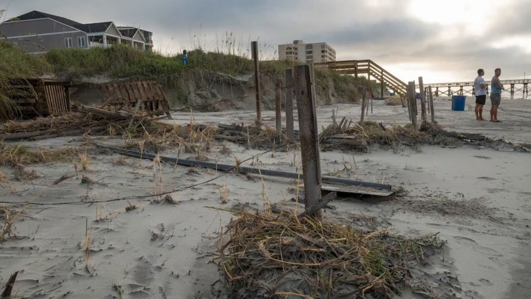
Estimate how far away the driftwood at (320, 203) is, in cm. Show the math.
Opposite edges: (301, 217), (335, 192)
Physical size ≈ 27.6 cm
Size in pixels = √((335 − 301)² + (217 − 192)²) = 42 px
Focal length ≈ 370 px
Depth = focal length × physical size ÷ size in pixels = 370 × 27.6 ÷ 42 = 243.1 cm
